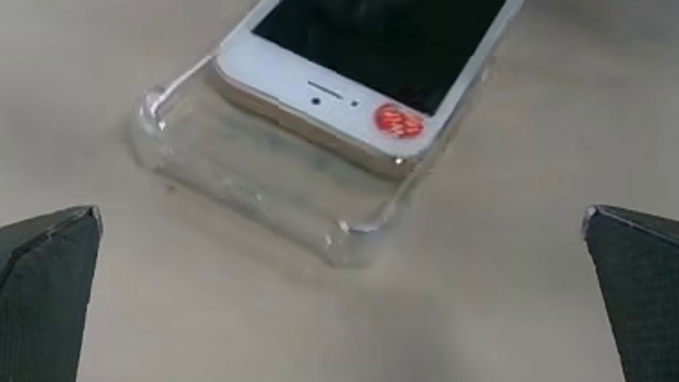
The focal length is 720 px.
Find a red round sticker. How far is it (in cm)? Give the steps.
Pixel: (393, 120)
Opposite edges: (375, 112), (420, 133)
Size in the image = √((420 - 375)² + (133 - 112)²) = 50 px
Physical size ≈ 1.0 cm
Depth = focal length × physical size / size in the image = 720 × 1.0 / 50 = 14.4 cm
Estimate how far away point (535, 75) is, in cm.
19.2
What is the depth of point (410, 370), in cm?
12.6
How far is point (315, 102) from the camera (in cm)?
15.2
